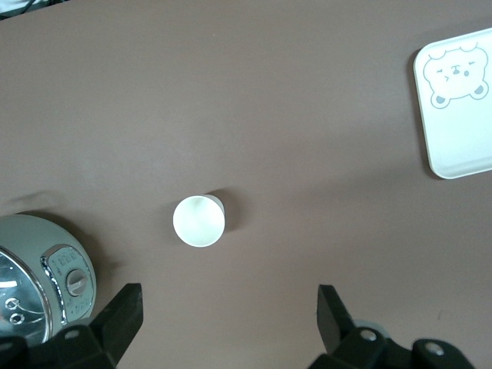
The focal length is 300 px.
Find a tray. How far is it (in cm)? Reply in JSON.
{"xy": [451, 68], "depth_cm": 47.9}
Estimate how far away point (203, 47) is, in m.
0.488
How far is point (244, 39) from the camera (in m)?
0.485
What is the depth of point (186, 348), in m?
0.553
